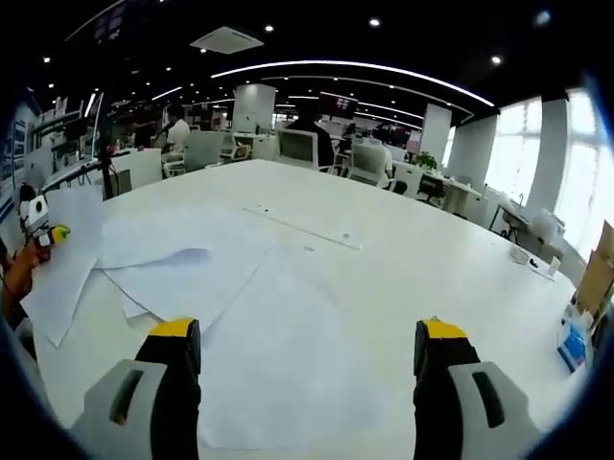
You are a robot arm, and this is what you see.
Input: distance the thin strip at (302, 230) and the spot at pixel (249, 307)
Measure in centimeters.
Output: Approx. 22.3 centimeters.
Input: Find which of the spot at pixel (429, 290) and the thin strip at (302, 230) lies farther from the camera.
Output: The thin strip at (302, 230).
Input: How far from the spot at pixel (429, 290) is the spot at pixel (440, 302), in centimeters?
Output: Approx. 3.1 centimeters.
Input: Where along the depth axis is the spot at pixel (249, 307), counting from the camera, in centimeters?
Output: Approx. 23.0 centimeters.
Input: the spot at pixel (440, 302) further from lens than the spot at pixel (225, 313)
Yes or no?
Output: Yes.
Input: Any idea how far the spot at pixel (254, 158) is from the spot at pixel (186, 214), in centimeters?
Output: Approx. 342.5 centimeters.
